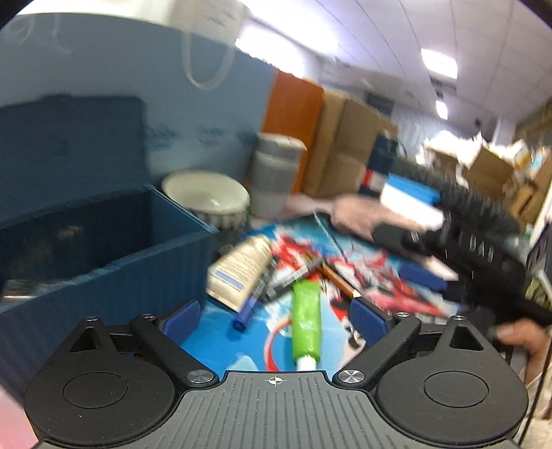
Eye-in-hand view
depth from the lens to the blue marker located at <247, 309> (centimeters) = 24.8
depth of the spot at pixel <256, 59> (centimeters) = 32.7
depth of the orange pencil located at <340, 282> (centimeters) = 33.4
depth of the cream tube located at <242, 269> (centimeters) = 28.4
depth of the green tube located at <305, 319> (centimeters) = 24.8
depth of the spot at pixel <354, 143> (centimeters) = 62.6
